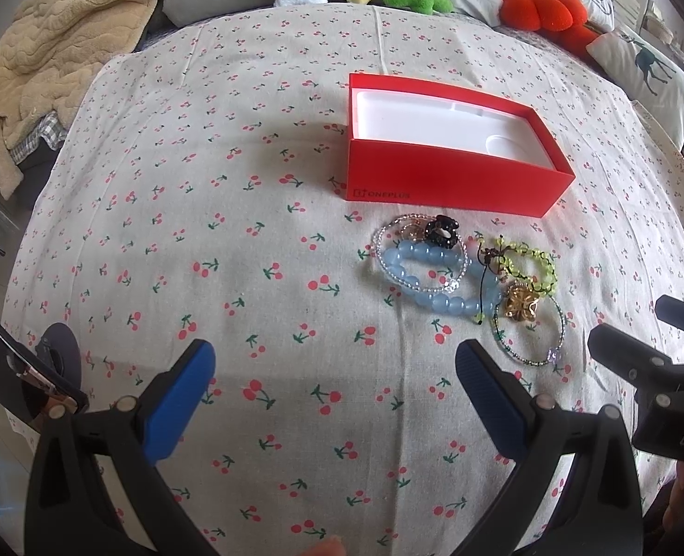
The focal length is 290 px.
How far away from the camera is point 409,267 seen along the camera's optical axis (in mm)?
179

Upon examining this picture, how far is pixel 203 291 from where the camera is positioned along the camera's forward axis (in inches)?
6.59

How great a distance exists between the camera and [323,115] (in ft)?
0.781

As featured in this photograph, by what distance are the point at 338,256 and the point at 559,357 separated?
169 mm

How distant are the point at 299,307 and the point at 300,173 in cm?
10.3

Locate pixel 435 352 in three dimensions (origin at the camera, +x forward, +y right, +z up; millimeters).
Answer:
(154, 54, -43)

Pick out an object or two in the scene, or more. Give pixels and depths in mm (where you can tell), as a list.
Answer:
- gold clip (522,304): 166 mm
- clear bead bracelet (394,274)
- red box (447,185): 180 mm
- blue bead bracelet (431,302)
- black clip (442,230): 181 mm
- beige blanket (52,63)

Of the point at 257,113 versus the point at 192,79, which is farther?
the point at 192,79

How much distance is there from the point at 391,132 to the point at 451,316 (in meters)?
0.133

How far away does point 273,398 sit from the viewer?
0.140m

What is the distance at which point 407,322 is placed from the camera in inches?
6.41

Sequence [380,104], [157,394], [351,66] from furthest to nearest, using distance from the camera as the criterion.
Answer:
[351,66] → [380,104] → [157,394]

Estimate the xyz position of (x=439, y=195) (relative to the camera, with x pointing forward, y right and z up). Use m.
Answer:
(0.190, 0.070, 0.058)

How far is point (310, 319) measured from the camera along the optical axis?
16.3 cm

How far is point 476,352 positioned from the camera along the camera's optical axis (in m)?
0.094

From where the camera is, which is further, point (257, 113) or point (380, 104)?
point (257, 113)

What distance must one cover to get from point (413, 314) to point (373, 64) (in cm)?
31.5

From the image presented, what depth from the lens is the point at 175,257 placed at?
17.6 cm
